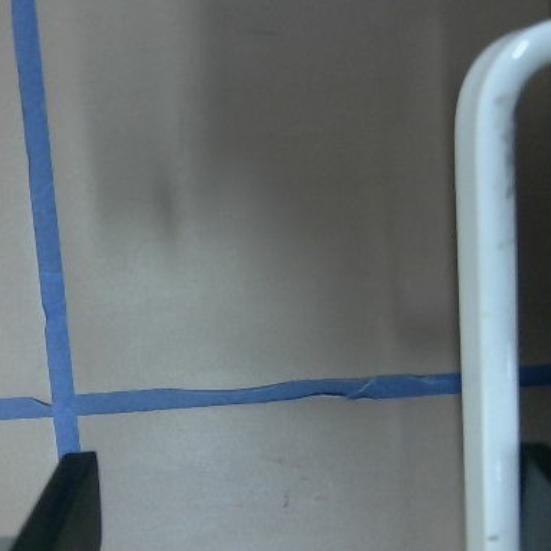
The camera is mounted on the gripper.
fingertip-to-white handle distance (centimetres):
8.9
